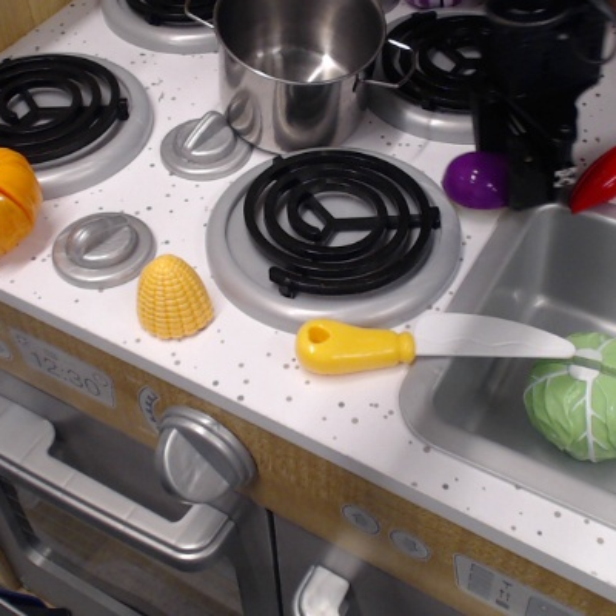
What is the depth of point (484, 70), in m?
0.495
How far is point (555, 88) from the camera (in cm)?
45.6
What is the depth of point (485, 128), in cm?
50.9
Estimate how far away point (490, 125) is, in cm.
50.9
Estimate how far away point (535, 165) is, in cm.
45.9
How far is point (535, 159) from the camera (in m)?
0.456
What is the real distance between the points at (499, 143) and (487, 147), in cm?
0.7
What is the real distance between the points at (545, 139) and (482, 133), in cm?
6.6
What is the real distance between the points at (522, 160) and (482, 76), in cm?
6.2
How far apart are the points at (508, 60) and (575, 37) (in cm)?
3.2
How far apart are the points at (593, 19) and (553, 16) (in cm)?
2.7
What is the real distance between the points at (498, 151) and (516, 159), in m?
0.064
